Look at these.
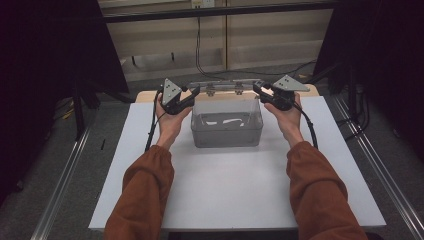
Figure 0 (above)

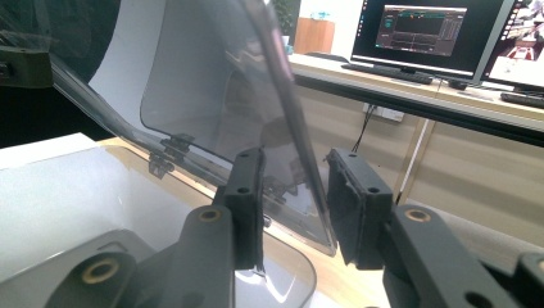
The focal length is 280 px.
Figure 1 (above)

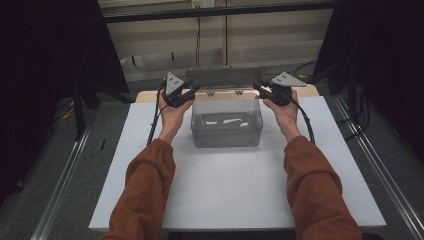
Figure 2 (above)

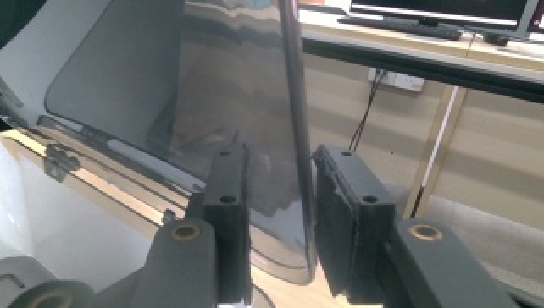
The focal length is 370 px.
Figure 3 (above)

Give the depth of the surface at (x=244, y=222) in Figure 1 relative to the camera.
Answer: 0.075 m
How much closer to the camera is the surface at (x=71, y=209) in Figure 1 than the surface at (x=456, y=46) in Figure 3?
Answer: 0.878 m
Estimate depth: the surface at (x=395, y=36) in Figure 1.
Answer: 1.427 m
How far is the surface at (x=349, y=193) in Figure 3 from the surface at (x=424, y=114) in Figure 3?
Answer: 1.237 m
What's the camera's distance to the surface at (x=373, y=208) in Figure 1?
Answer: 0.072 m
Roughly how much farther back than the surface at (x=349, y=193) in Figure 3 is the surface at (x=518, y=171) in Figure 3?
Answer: 1.079 m
